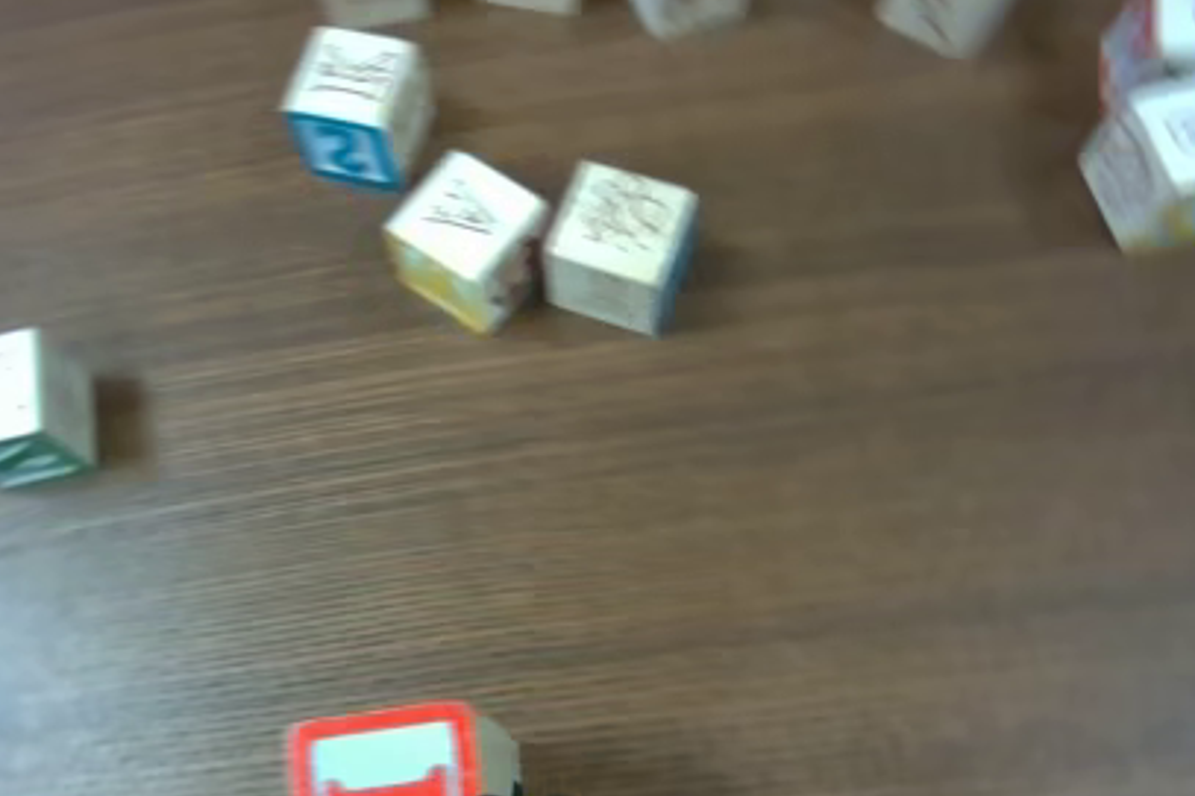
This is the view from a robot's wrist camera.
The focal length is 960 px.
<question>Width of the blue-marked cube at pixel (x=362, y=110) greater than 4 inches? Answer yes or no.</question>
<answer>No</answer>
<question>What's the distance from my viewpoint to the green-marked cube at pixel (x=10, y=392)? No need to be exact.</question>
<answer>10 inches</answer>
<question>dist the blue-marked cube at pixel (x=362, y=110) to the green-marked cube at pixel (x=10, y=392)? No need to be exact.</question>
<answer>5 inches</answer>
